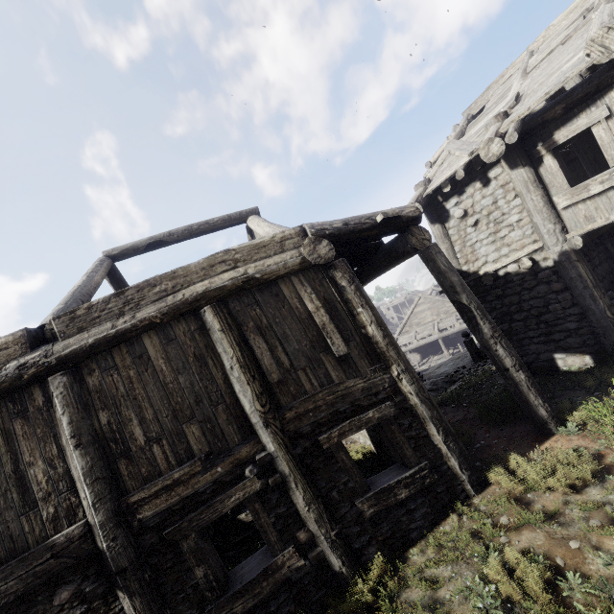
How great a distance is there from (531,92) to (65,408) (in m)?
11.4

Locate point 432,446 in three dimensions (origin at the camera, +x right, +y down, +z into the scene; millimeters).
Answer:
(2141, 2387, 5250)

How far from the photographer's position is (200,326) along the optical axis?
5.05 metres

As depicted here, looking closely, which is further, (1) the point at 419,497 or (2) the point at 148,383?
(1) the point at 419,497

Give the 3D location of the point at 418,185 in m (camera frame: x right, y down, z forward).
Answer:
(3.54, -3.84, 9.72)

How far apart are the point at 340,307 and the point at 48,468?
193 inches

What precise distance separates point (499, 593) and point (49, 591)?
18.2ft

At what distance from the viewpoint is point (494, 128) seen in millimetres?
7324

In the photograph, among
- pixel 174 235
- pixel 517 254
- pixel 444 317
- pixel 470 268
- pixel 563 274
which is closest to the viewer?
pixel 563 274

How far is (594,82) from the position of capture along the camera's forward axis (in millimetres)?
6086

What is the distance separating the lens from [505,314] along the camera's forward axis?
876 cm

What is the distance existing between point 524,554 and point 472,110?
14128 millimetres

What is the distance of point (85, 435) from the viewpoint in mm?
4316

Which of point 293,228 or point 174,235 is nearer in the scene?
point 293,228

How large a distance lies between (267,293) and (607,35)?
24.5 feet

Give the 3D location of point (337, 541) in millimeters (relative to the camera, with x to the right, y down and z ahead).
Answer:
(447, 3471, 4543)

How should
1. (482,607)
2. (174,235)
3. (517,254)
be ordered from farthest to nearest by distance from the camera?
1. (174,235)
2. (517,254)
3. (482,607)

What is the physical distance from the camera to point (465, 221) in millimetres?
8977

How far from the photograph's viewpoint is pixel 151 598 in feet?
13.2

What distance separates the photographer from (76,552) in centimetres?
403

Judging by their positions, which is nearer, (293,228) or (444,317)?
(293,228)

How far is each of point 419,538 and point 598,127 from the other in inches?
337

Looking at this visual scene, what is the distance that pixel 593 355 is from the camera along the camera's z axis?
735 centimetres
